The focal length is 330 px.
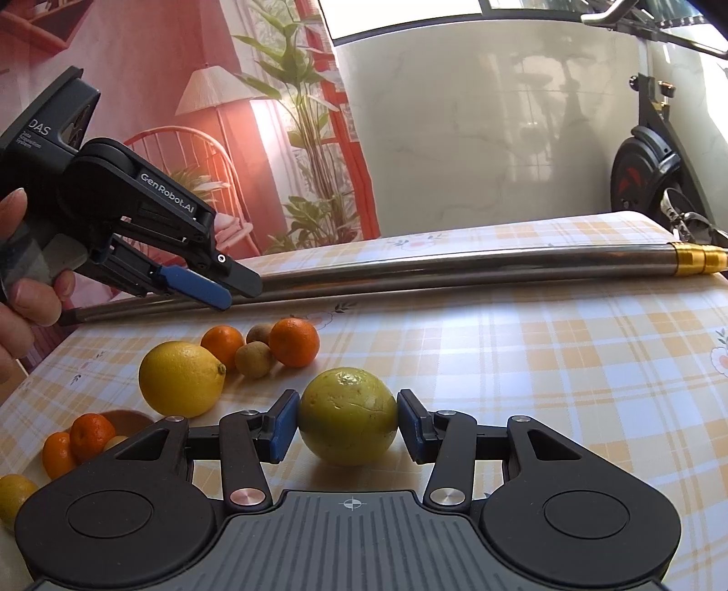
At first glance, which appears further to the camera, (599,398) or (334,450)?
(599,398)

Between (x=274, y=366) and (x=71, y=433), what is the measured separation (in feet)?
0.55

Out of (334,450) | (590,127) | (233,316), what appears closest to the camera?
(334,450)

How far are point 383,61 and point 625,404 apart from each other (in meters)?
1.34

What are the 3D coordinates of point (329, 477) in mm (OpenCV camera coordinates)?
(-9, 79, 157)

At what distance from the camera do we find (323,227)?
1.07m

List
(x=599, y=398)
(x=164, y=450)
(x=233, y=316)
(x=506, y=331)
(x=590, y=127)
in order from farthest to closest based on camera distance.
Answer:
(x=590, y=127), (x=233, y=316), (x=506, y=331), (x=599, y=398), (x=164, y=450)

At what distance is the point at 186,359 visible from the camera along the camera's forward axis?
8.04 inches

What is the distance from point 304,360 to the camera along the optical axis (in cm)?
23.0

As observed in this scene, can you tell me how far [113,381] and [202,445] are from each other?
0.29m

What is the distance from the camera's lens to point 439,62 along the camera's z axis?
963 millimetres

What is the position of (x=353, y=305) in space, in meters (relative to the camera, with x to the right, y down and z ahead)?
(0.004, -0.011, 0.296)

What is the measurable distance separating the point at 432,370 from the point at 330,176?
985mm

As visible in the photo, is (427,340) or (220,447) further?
(427,340)

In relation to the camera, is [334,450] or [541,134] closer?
[334,450]

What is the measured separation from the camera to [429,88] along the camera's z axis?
40.63 inches

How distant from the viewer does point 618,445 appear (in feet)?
0.38

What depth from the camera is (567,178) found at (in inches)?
41.86

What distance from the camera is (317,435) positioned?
121 mm

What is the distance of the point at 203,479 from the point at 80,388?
0.26m

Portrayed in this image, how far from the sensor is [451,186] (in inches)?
48.10

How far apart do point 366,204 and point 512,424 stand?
118.4 cm

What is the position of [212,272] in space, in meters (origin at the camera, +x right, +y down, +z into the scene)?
(-0.077, -0.026, 0.182)
